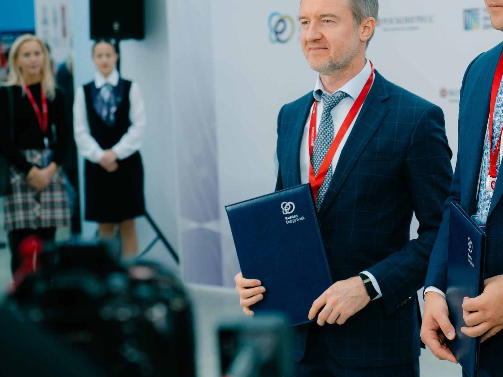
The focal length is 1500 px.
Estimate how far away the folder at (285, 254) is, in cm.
348.2
